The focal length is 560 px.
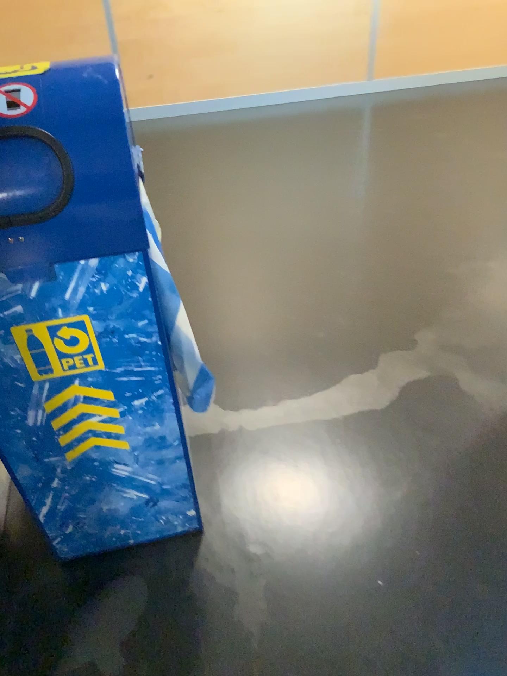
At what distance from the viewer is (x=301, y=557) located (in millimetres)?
1373

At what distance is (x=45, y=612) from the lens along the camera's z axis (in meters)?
1.30

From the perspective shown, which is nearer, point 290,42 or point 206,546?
point 206,546

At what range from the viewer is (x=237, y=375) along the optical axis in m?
1.87

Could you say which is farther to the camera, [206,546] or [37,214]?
[206,546]

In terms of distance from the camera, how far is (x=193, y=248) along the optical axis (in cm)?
245

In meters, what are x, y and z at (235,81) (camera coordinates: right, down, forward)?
(-0.11, -1.60, 3.60)

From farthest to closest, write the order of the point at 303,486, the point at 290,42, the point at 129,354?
the point at 290,42
the point at 303,486
the point at 129,354

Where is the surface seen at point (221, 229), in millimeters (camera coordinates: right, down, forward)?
(-140, -462, 2562)

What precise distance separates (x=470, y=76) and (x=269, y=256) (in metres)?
2.43

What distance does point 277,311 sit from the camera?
6.91 feet

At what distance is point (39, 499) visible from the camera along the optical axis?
124 cm

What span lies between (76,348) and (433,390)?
3.88ft

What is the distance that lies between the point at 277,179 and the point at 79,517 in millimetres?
2110

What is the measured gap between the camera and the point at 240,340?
6.54ft

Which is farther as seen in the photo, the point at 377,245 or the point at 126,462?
the point at 377,245

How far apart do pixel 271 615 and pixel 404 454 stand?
580 mm

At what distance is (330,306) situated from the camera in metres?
2.11

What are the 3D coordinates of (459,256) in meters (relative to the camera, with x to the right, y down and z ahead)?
(0.86, -0.31, 2.32)

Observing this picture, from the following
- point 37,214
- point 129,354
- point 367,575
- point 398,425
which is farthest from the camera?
point 398,425

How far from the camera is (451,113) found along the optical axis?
138 inches

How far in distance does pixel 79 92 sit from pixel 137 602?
3.60 ft

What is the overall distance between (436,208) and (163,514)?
6.40ft
